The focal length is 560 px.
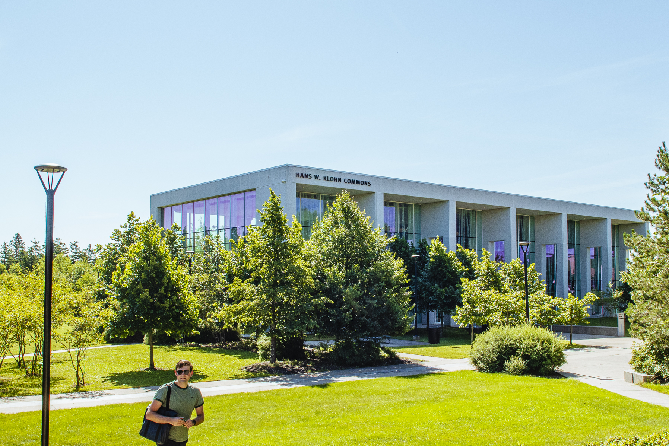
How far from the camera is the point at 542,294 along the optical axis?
29825mm

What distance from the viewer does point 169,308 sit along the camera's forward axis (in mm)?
21100

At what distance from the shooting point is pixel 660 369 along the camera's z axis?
1663 centimetres

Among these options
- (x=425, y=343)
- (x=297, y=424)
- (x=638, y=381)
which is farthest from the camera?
(x=425, y=343)

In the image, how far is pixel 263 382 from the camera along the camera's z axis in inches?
718

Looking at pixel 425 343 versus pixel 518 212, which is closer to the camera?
pixel 425 343

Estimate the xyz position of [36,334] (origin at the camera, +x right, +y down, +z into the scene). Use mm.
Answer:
(-9382, 3529, 17778)

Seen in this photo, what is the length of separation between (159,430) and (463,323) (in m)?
22.9

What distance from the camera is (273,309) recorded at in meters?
21.5

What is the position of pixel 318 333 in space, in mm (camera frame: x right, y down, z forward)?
(-636, 4488, 22541)

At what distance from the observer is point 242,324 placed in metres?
22.4

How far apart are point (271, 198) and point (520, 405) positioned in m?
13.1

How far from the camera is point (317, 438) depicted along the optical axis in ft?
31.5

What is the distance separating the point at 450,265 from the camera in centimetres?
3977

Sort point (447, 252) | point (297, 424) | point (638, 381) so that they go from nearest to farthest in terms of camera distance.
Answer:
point (297, 424) → point (638, 381) → point (447, 252)

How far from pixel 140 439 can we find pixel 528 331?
14.4 meters

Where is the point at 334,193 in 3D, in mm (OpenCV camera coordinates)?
(10, -2276, 42965)

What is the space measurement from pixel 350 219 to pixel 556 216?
128 ft

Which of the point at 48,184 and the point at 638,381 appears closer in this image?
the point at 48,184

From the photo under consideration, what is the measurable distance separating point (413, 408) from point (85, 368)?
46.7 ft

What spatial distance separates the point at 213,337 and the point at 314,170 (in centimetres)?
1364

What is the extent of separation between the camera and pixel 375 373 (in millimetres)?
20220
